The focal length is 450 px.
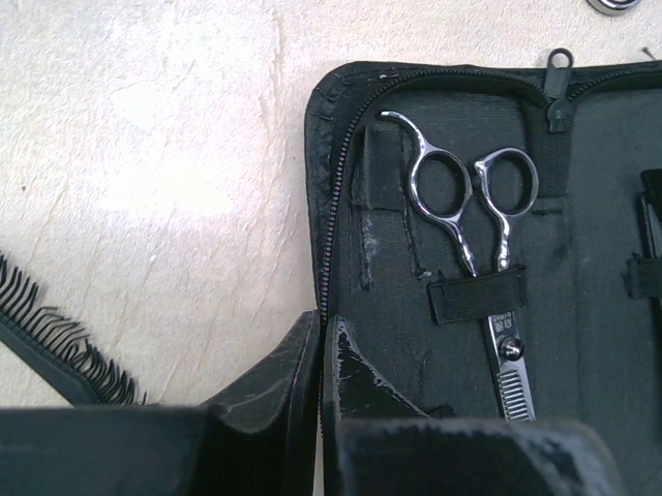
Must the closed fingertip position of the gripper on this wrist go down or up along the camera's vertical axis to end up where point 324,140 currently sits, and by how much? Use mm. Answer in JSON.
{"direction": "up", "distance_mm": 63}

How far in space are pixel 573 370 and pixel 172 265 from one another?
6.41 inches

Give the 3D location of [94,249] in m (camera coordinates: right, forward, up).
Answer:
(-0.088, 0.168, -0.001)

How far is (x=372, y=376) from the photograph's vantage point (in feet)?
0.300

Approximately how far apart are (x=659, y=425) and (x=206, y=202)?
0.206 m

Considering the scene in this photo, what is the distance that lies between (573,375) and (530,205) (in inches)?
2.80

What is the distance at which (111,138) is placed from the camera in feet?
0.548

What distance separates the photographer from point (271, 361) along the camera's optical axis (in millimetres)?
100

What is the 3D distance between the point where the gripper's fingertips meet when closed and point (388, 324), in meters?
0.026

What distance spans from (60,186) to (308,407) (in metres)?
0.131

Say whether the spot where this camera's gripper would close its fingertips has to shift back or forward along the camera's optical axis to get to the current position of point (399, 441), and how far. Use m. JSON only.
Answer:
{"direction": "back", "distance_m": 0.116}

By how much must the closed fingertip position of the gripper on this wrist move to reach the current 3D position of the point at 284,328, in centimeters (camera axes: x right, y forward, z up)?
(-1.6, 2.5, -0.6)

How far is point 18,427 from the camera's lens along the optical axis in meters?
0.033

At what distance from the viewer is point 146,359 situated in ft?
0.559

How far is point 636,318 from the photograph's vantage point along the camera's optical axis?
0.175 metres

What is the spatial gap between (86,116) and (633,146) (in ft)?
0.698

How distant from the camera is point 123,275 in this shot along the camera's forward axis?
0.554ft

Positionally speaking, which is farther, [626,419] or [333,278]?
[626,419]

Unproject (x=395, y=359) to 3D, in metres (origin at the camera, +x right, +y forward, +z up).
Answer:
(0.024, 0.161, -0.041)

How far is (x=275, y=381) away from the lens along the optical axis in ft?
0.287

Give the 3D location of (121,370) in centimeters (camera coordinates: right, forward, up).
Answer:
(-7.9, 17.0, -4.6)

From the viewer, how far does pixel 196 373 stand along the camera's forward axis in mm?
172

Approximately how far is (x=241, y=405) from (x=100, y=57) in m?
0.150
